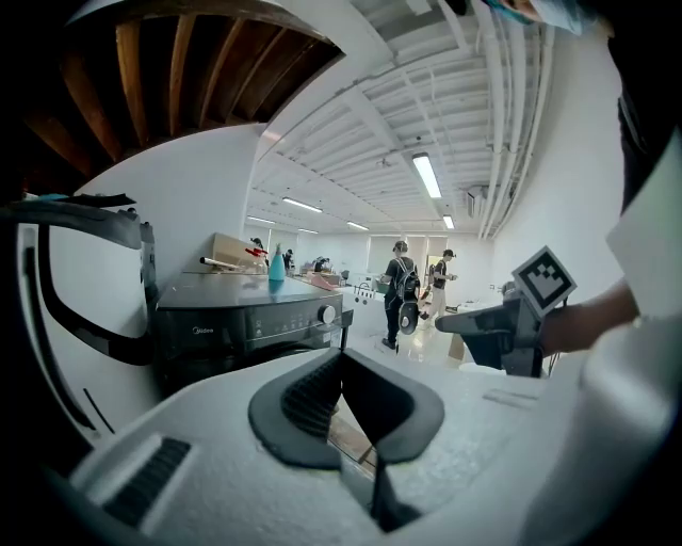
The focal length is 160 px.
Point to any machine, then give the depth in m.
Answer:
(x=250, y=319), 0.368 m
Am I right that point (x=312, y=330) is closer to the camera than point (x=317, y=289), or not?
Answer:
yes
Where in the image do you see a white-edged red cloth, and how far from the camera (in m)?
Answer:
white-edged red cloth not found
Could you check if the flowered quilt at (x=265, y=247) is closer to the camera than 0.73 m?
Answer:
can't see any flowered quilt
